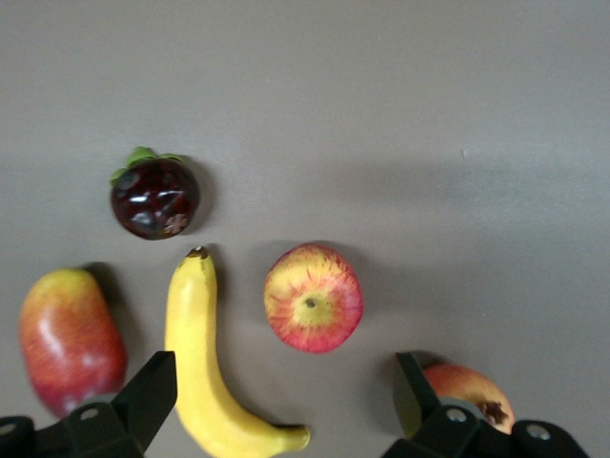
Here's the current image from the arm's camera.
Which way do you tap the dark purple fruit at 155,191, left or right in this view, to close the gap between it and the apple at 315,304?
Options: left | right
Answer:
right
From the camera's view, would pushing the apple at 315,304 on its right side make it slide toward the dark purple fruit at 155,191?
Options: yes | no
Answer:
yes
Hand placement for shoving the banana at 225,429 toward the gripper: right or left side of it, from the camera's view?
Options: right | left
Answer:
left
